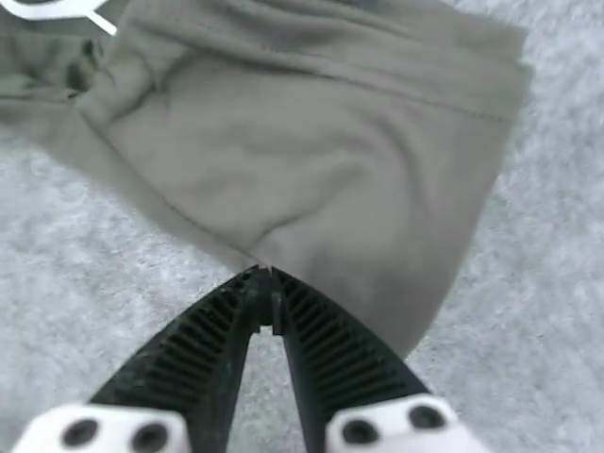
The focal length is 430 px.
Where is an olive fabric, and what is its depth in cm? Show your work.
Pixel: (319, 141)
Edges: (45, 21), (483, 202)
Span in pixels = √((483 − 45)² + (202 − 21)²) = 474 px
Real span ≈ 17.3 cm
Depth = focal length × real span ÷ span in pixels = 430 × 17.3 ÷ 474 = 15.7 cm
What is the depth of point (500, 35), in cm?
15.4
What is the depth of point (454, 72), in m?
0.157
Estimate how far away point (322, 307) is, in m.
0.114
